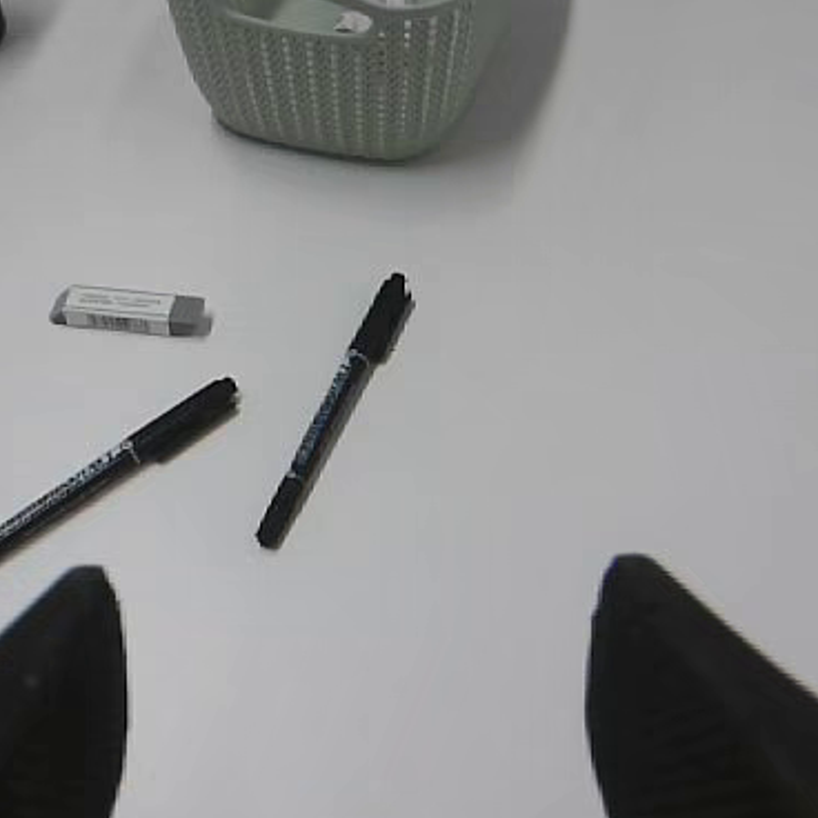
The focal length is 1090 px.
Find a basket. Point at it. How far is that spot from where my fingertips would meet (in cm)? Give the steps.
Where the fingertips would meet: at (362, 648), depth: about 12.1 cm
Basket: at (336, 38), depth: about 45.2 cm
Ahead = object depth - fingertip depth = 45.2 - 12.1 = 33.1 cm
Right of the fingertips: about -1.4 cm
Down from the fingertips: about -18.3 cm
Straight-line distance = sqrt(ahead^2 + right^2 + down^2) = sqrt(33.1^2 + (-1.4)^2 + (-18.3)^2) = 37.8 cm
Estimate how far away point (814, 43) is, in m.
0.569
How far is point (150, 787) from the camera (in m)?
0.339
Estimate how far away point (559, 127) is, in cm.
53.1
